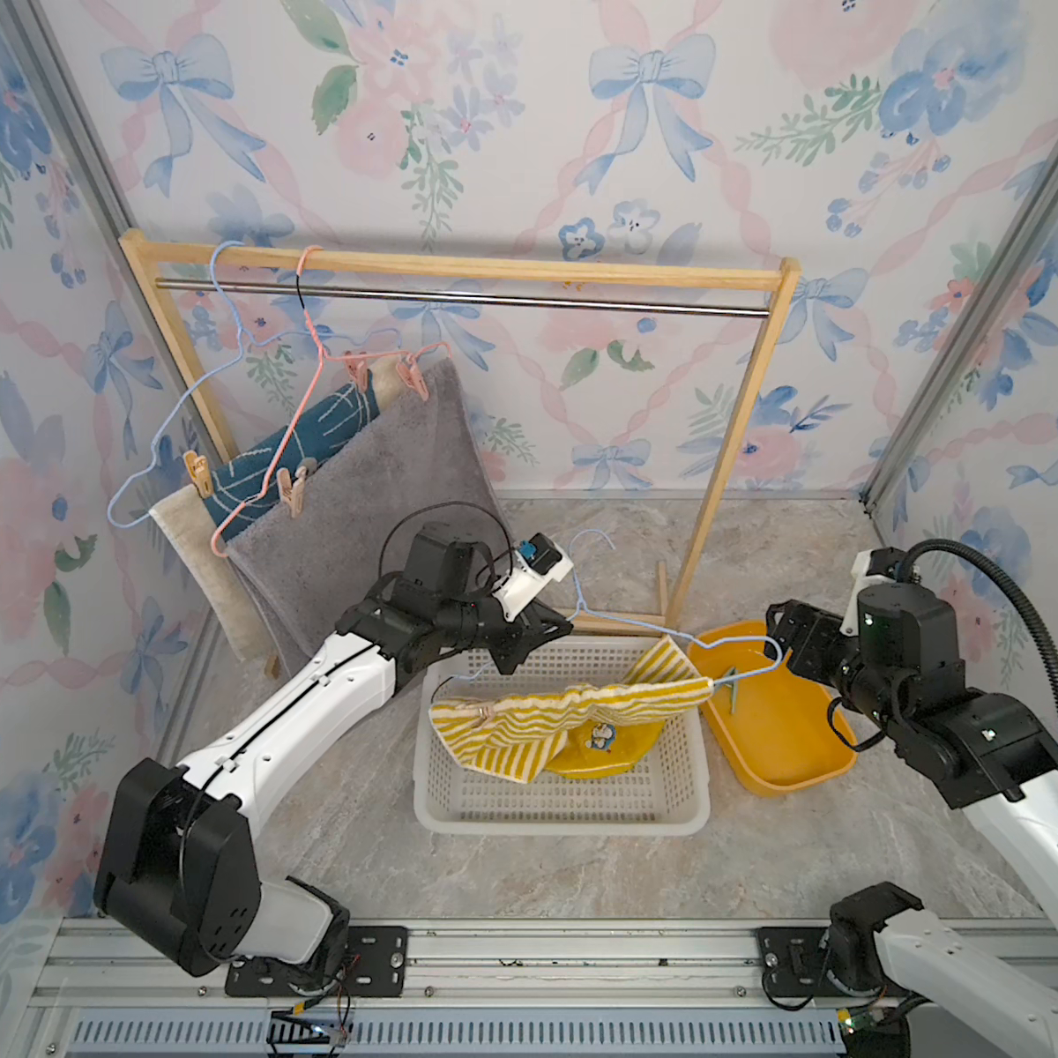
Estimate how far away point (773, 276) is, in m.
0.574
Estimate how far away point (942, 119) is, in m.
0.796
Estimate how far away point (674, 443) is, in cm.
117.8
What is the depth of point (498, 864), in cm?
83.0
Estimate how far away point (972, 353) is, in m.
0.998
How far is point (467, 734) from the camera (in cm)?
79.3
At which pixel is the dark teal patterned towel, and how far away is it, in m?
(242, 483), 0.731 m
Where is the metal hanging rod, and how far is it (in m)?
(186, 284), 0.632 m
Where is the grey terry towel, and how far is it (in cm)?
(418, 466), 85.0 cm
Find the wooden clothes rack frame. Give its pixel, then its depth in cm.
(141, 251), 60.3 cm
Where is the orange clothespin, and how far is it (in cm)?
(197, 466), 66.6 cm
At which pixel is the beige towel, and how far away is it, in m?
(188, 522), 0.713 m
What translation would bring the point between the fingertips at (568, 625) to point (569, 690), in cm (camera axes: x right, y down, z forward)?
-0.3, 6.7, -4.9
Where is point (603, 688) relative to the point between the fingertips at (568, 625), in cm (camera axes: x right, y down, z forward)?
3.4, 6.2, -6.3
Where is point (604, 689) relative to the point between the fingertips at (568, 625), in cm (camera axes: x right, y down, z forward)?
3.5, 6.4, -6.4
